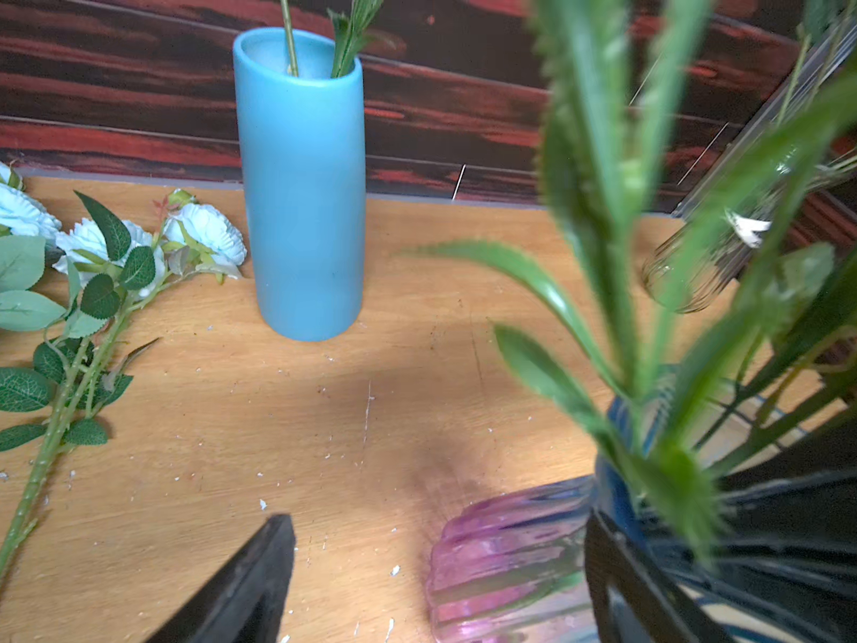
If one sentence says the blue vase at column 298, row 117 is not left of centre and another says the blue vase is not right of centre, which sentence is wrong, the first or the second?
Answer: The first.
Would someone who claims the blue vase lies left of the image centre be mistaken?
Answer: No.
